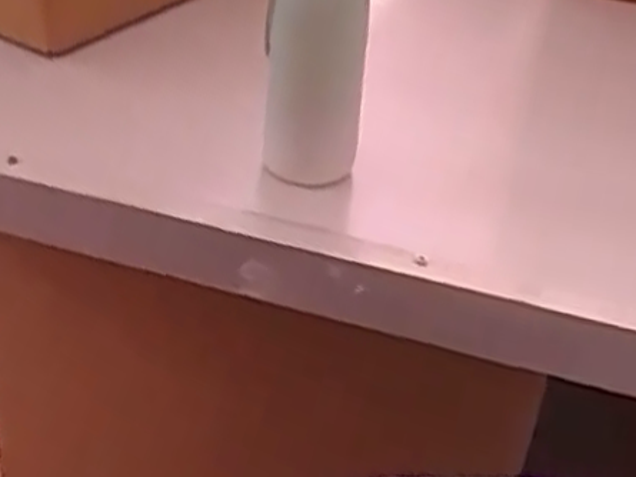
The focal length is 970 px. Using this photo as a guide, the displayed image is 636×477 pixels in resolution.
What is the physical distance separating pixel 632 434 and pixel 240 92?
34.3cm

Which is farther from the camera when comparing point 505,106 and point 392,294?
point 505,106

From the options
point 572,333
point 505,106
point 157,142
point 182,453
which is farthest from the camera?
point 505,106

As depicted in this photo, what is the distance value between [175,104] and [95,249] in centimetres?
14.4

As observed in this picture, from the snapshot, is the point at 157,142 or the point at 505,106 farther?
the point at 505,106

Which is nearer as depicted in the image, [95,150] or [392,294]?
[392,294]

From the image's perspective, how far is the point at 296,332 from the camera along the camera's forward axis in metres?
0.677

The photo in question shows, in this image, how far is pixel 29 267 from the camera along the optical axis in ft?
2.680

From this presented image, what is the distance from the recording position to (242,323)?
2.340 ft

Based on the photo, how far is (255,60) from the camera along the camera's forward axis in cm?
64.9

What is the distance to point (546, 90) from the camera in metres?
1.007

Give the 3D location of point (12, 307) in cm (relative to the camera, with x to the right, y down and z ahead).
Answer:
(-26.9, 6.1, 85.1)

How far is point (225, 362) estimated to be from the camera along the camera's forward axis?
75.1 centimetres

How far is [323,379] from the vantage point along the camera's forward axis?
69.8 cm

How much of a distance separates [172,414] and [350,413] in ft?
0.585

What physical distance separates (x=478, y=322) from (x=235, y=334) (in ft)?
0.674

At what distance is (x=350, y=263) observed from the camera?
23.53 inches

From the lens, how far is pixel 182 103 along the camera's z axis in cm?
73.1

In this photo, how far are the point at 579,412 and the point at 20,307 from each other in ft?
1.584

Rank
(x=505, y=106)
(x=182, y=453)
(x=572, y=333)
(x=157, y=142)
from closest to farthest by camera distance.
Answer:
1. (x=572, y=333)
2. (x=157, y=142)
3. (x=182, y=453)
4. (x=505, y=106)

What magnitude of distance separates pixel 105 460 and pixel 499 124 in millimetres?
559

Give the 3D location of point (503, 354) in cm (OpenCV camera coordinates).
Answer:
(11.5, 7.2, 60.5)

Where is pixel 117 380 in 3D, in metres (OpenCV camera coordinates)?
(-0.170, 0.121, 0.825)
